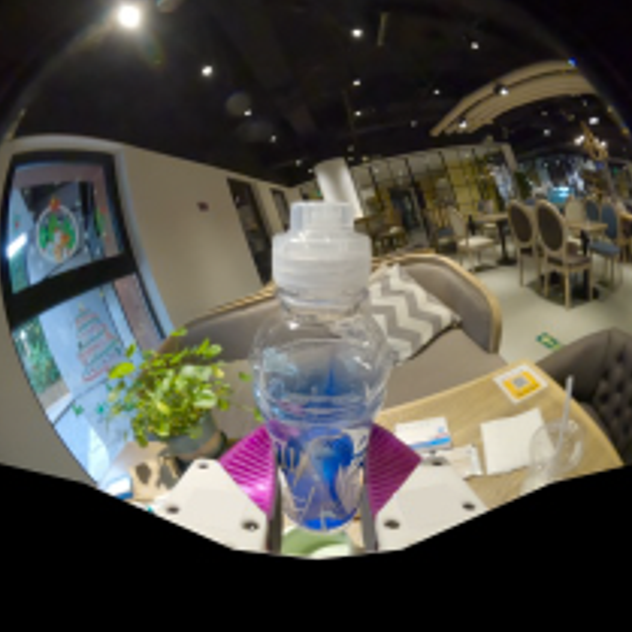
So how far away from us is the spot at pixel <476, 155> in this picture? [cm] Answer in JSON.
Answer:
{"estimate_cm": 466.3}
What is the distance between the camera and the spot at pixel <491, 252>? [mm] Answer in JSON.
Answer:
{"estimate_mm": 4045}
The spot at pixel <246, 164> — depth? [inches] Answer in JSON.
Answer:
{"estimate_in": 141.9}
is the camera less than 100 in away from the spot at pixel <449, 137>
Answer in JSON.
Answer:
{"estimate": false}
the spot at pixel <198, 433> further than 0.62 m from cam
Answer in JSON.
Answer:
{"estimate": false}
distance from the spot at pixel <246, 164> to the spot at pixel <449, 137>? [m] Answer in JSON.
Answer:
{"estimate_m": 4.506}
